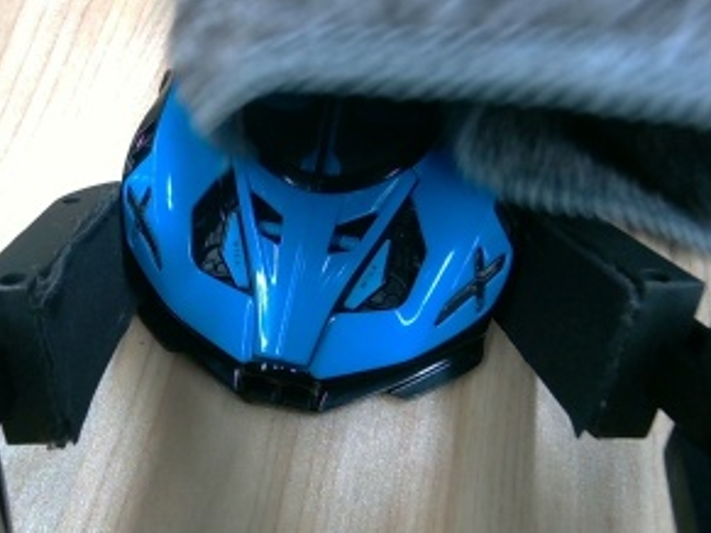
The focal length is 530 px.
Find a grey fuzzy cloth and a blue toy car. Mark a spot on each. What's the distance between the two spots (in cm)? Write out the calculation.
Grey fuzzy cloth: at (582, 40), depth ≈ 6.5 cm
Blue toy car: at (318, 248), depth ≈ 8.4 cm
Offset across the image ≈ 4.1 cm
Depth offset = 8.4 - 6.5 = 1.9 cm
Total distance = √(offset across the image² + depth offset²) = √(4.1² + 1.9²) = 4.5 cm
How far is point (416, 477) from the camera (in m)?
0.09
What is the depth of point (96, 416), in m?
0.10
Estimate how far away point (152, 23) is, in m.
0.14
